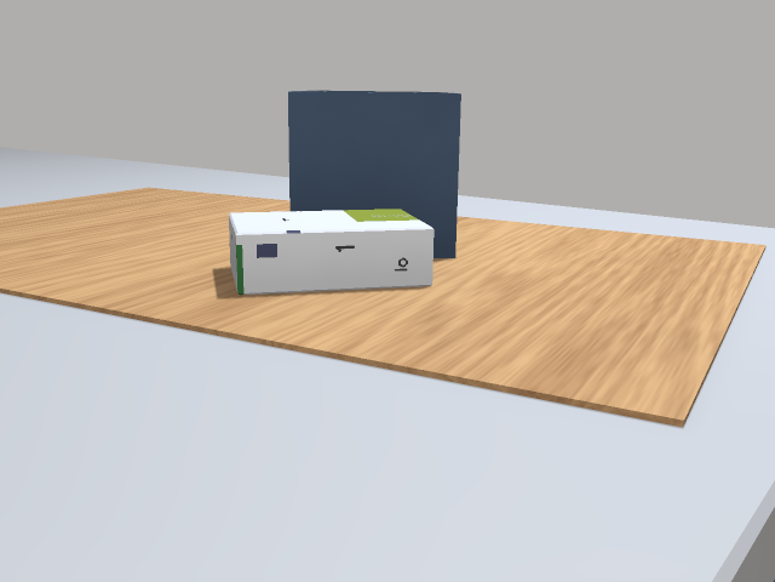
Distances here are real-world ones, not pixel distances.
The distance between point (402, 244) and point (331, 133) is 79 mm.
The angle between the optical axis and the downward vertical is 76°.
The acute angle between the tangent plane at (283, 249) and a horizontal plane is 90°.
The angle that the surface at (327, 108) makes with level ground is 90°.
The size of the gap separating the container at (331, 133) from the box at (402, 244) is 6 mm.
